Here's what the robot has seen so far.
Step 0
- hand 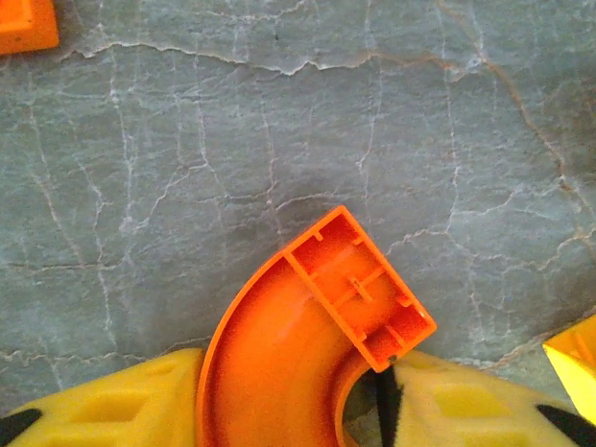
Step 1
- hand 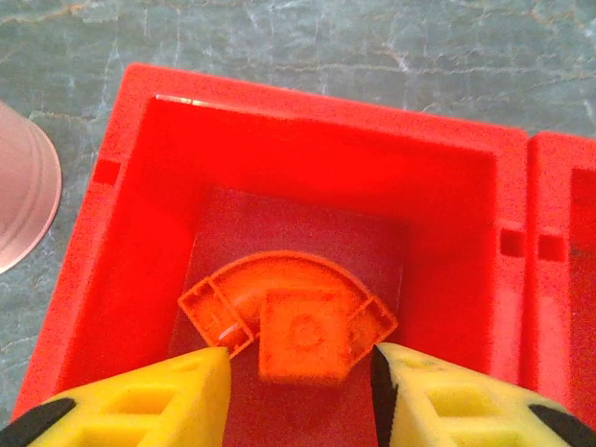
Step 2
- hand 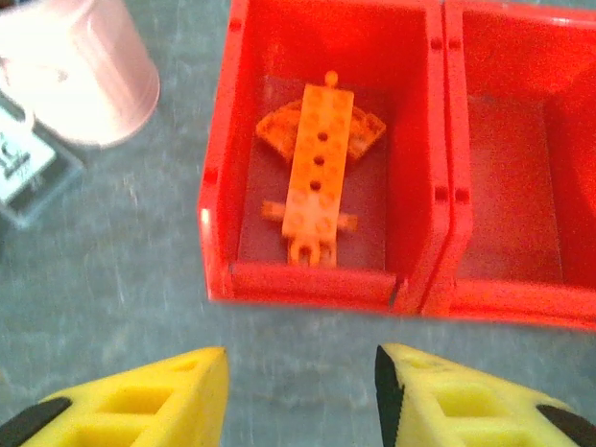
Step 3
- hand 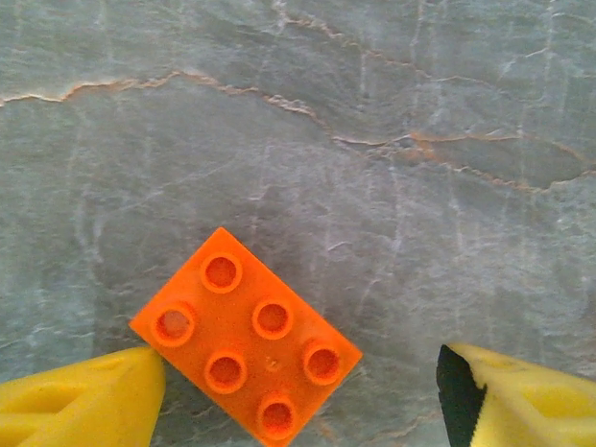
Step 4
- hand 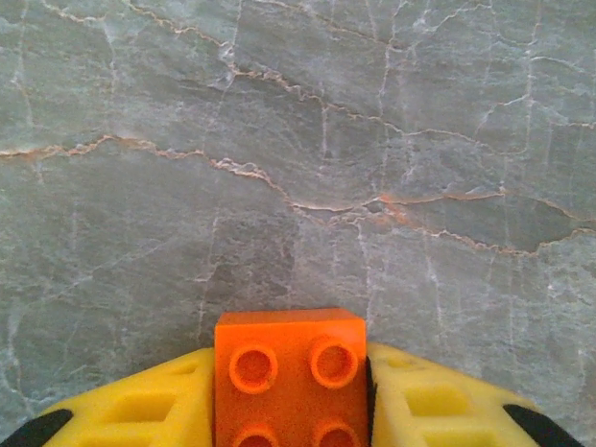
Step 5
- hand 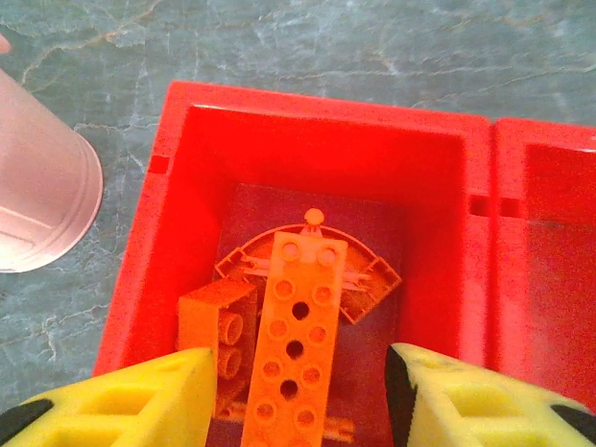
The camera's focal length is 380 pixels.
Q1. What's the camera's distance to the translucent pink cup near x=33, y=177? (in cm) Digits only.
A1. 16.1

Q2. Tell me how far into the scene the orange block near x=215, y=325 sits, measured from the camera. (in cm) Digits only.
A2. 14.7

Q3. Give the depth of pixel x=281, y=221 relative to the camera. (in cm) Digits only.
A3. 20.6

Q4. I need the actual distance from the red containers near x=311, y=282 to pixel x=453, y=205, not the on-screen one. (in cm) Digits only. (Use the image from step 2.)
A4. 8.2

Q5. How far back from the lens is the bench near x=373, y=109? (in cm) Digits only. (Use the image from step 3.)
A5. 11.7

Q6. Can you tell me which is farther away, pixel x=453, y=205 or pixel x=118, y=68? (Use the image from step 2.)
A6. pixel x=118, y=68

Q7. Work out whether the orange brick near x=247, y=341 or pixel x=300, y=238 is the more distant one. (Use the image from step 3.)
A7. pixel x=300, y=238

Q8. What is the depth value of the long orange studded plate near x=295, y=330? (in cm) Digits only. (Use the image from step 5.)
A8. 15.5

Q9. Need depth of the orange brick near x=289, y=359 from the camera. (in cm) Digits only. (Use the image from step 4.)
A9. 7.8

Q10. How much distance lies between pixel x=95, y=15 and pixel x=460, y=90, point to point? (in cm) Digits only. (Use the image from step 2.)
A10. 19.2

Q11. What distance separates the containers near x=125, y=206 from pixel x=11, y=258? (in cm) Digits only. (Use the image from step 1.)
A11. 10.3

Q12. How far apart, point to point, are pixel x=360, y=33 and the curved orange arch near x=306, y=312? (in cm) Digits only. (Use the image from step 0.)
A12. 6.8

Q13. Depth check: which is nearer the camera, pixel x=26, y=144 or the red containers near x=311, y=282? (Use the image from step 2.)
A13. red containers near x=311, y=282

